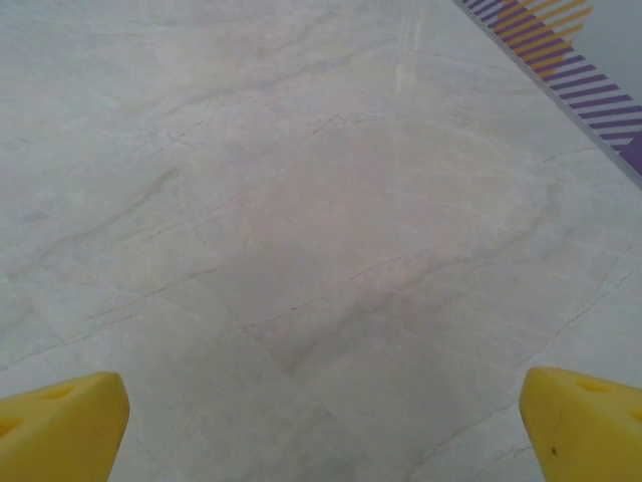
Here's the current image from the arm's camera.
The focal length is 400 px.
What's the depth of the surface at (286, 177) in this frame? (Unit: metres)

0.218 m

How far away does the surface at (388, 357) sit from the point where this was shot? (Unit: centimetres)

16.6 cm

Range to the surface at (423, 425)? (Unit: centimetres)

15.2 cm

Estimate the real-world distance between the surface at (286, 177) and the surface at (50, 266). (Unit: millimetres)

124 mm

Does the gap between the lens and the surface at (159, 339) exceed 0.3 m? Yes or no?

no

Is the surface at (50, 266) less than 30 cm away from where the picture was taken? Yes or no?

yes

